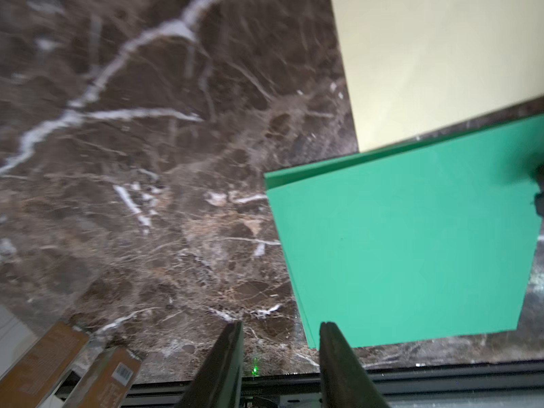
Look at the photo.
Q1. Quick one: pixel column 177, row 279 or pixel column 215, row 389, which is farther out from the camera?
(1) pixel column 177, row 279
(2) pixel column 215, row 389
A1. 1

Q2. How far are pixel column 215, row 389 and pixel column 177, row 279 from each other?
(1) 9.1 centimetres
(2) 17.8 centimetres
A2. 2

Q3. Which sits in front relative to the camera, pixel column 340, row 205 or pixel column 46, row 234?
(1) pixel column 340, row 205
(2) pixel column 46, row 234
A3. 1

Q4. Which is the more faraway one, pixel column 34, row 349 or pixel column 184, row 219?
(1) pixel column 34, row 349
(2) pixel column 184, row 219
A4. 1

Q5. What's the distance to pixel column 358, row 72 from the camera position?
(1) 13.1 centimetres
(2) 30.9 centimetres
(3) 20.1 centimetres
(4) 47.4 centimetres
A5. 1

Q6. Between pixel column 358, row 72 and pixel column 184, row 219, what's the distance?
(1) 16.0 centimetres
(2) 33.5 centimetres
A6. 1

